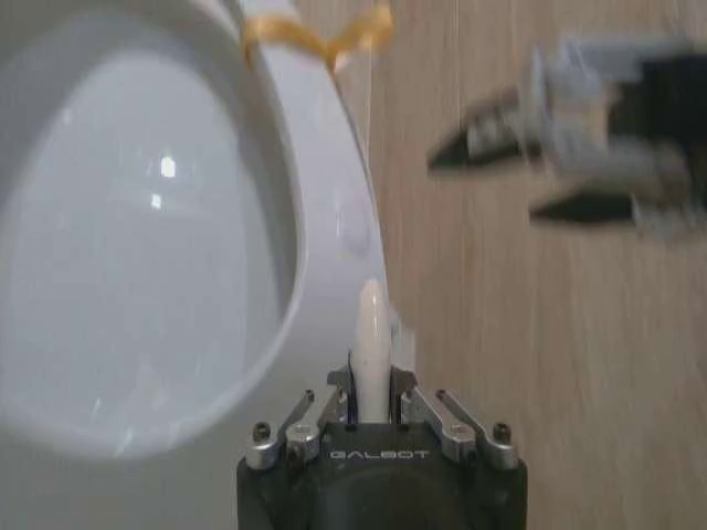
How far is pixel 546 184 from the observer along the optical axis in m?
0.540

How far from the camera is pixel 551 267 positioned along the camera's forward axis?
513mm

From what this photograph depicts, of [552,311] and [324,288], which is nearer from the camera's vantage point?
[324,288]

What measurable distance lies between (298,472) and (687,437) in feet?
1.520

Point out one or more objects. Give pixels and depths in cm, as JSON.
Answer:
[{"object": "toilet brush", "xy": [369, 350], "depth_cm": 17.9}]

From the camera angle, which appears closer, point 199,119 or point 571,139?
point 571,139

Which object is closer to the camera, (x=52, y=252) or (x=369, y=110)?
(x=52, y=252)

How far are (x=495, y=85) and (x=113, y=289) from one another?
62.3 centimetres

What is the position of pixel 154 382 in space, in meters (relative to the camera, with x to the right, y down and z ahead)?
(-0.143, 0.059, 0.256)

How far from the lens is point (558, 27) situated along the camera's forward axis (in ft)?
1.813

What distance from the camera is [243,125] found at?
347 mm

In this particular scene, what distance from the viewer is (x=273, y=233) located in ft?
1.088

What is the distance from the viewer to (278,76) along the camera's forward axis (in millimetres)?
313

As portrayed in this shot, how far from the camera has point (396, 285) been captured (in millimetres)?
765

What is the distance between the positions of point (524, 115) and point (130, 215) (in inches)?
10.86

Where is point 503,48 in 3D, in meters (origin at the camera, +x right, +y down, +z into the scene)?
(0.262, -0.297, 0.628)

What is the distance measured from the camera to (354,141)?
1.133ft

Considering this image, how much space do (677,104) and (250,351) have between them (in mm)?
289
